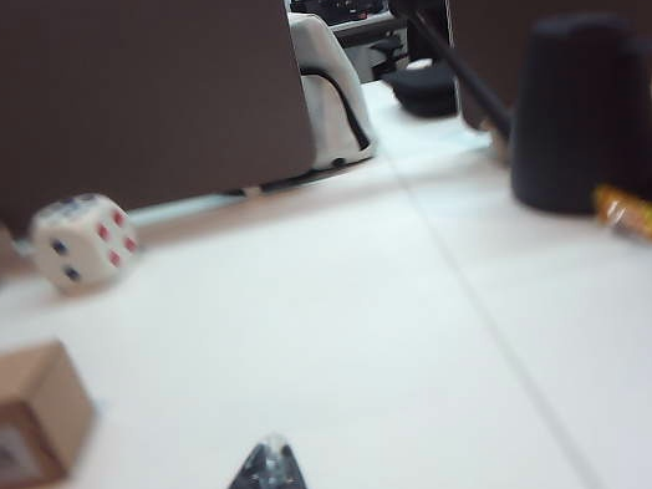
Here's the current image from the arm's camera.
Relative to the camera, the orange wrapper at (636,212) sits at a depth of 48 cm.
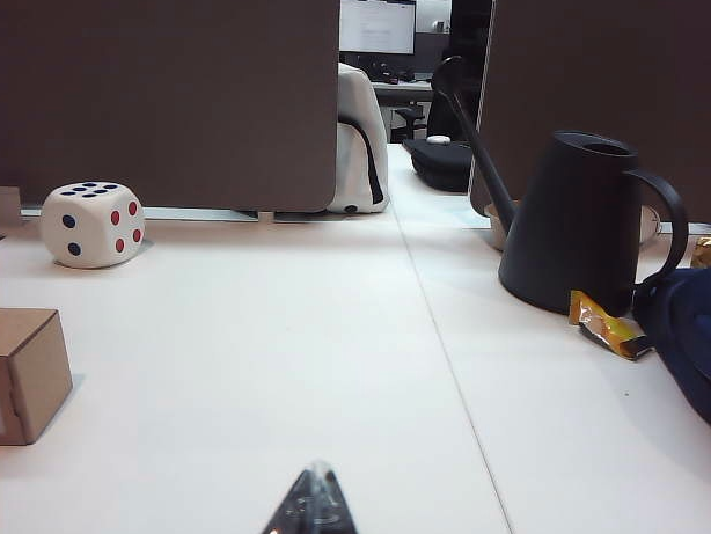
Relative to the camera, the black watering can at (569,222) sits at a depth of 52 cm.
